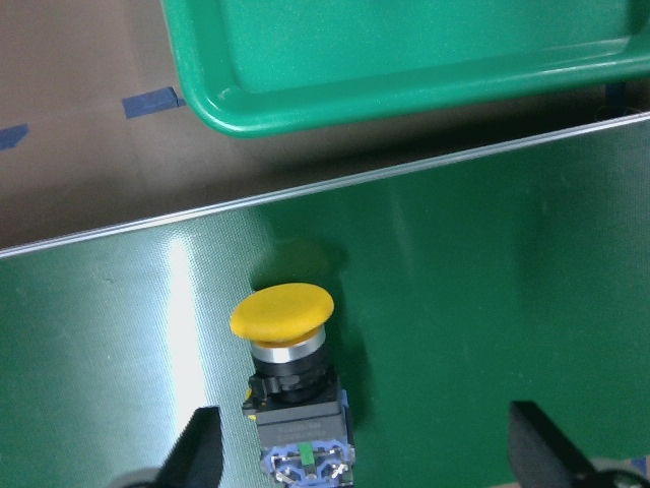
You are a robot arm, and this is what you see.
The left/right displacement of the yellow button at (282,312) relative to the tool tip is 28mm left.
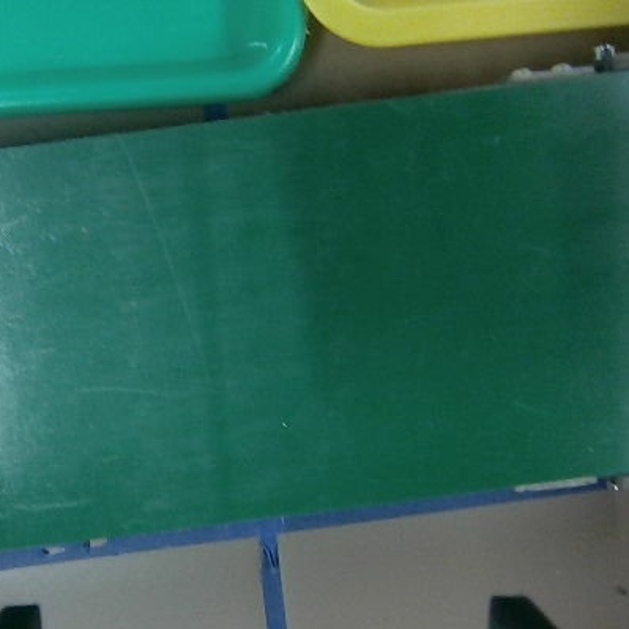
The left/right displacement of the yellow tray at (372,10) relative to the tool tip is 54mm right.
